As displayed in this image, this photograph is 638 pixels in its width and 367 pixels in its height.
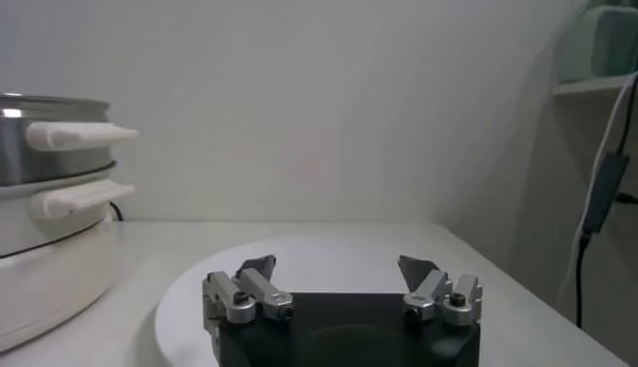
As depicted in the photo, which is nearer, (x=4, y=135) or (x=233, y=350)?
(x=233, y=350)

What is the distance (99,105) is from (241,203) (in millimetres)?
339

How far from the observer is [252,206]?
65.9cm

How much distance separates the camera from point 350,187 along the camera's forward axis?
0.67 metres

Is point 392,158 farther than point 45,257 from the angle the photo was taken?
Yes

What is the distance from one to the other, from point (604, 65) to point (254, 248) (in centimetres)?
69.0

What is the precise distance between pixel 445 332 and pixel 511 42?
2.199 ft

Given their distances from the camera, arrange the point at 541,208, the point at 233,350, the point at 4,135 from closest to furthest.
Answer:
the point at 233,350 → the point at 4,135 → the point at 541,208

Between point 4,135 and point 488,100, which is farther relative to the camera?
point 488,100

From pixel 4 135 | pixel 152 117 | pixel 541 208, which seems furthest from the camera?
pixel 541 208

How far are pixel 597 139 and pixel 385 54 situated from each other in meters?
0.48

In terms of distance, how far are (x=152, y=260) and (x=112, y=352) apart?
0.20m

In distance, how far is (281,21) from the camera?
587 mm

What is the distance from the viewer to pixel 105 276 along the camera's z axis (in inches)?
14.79

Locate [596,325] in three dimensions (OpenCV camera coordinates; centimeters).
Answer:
(64.9, 33.3, 76.7)

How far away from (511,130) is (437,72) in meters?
0.20

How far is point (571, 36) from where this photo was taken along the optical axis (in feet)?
1.99

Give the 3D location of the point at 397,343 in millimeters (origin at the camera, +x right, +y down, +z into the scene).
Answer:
(29, 62, 127)

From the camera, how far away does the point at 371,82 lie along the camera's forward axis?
62.2 centimetres

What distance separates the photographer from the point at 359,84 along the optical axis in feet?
2.04

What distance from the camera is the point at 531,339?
1.057 feet

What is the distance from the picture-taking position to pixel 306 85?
2.016 feet

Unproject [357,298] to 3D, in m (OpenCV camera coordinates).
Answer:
(0.017, 0.057, 0.162)
